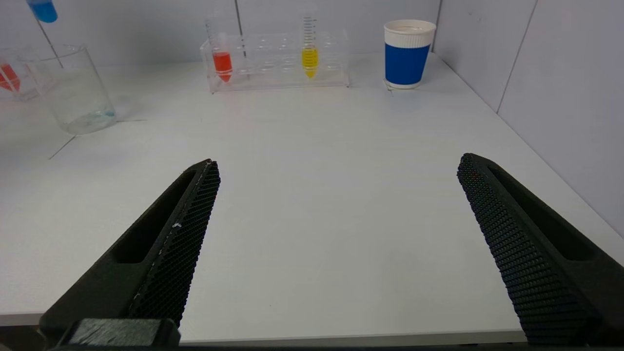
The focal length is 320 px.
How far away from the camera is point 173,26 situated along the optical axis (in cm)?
63.4

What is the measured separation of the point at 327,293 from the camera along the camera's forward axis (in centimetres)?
23.8

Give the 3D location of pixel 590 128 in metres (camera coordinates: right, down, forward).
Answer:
(0.257, -0.048, 0.293)

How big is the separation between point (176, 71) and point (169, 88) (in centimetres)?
9.3

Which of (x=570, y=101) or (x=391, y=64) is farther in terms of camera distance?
(x=391, y=64)

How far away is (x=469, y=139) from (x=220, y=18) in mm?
521

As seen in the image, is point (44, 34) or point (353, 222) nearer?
point (353, 222)

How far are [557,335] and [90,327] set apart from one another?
0.327 feet

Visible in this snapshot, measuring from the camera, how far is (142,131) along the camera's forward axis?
444 mm

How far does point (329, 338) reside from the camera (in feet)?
0.696

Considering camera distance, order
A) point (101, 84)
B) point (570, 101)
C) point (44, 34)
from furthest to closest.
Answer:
1. point (44, 34)
2. point (101, 84)
3. point (570, 101)

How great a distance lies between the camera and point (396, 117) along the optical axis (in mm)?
447

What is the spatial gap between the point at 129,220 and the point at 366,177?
0.796ft

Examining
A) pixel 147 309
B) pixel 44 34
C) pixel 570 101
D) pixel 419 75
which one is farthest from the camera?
pixel 44 34

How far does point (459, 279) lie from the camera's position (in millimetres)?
242

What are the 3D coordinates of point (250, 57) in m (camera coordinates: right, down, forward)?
(-0.129, -0.247, 0.637)

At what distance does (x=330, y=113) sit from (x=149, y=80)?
375mm

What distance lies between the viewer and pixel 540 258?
78mm

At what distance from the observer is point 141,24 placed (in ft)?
2.075

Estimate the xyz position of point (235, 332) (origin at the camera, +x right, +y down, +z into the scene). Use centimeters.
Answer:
(-5.4, 10.5, 21.7)

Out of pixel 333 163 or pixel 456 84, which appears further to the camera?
pixel 456 84

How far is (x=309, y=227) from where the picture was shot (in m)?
0.290

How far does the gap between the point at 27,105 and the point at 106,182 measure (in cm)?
33.1
